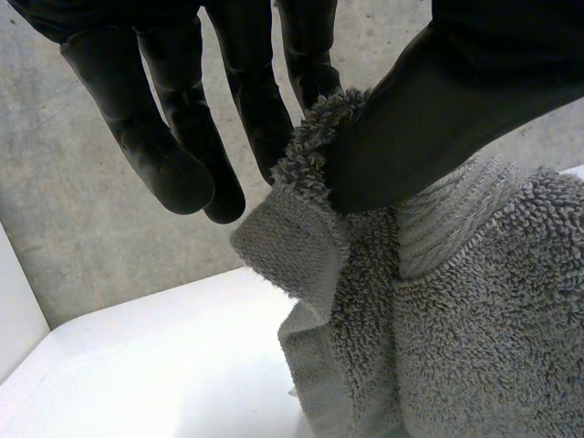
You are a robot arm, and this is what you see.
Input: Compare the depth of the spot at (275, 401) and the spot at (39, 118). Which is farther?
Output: The spot at (39, 118).
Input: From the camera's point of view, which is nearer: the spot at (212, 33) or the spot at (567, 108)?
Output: The spot at (212, 33).
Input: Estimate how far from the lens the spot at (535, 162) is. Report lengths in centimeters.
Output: 76.4 centimetres.
